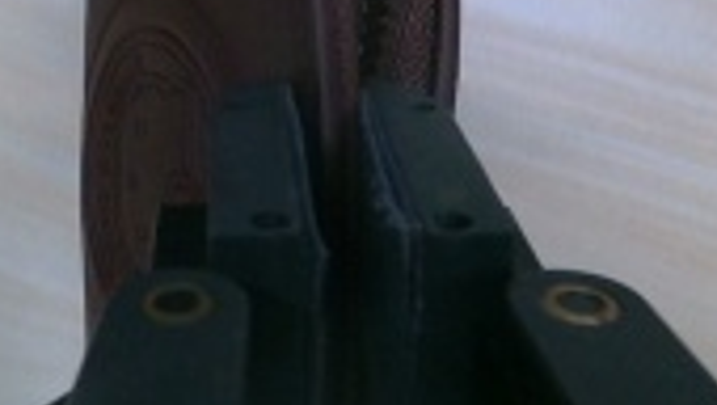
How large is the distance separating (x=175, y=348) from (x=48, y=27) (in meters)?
0.20

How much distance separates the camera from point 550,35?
0.845 feet

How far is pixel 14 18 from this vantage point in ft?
0.80

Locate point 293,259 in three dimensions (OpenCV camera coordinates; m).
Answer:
(-0.006, 0.005, 0.077)

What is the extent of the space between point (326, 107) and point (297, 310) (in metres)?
0.03

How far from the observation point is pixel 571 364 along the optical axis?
6.8 centimetres

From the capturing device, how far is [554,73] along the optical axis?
0.852ft

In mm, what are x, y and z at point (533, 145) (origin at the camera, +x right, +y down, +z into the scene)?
(48, -16, 263)

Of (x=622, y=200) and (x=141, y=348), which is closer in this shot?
(x=141, y=348)

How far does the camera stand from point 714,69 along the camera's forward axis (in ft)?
0.86

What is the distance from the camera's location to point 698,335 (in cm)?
27.8

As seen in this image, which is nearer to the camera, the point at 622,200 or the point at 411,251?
the point at 411,251

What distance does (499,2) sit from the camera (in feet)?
0.83

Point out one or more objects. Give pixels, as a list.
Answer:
- pouch (276, 48)

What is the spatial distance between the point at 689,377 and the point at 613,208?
8.13 inches

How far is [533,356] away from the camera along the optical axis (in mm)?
71
